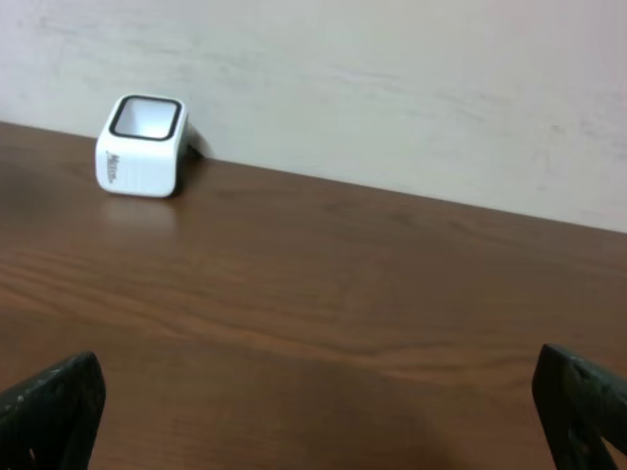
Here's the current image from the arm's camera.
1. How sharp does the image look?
Slightly soft and a bit grainy.
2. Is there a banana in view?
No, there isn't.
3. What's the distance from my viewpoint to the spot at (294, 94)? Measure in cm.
55.5 cm.
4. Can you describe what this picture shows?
A small white device with a dark-rimmed square top sits on a brown wooden surface against a pale wall, with black gripper fingers at the lower corners.
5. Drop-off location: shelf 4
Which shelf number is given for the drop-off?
The drop-off is shelf 4.
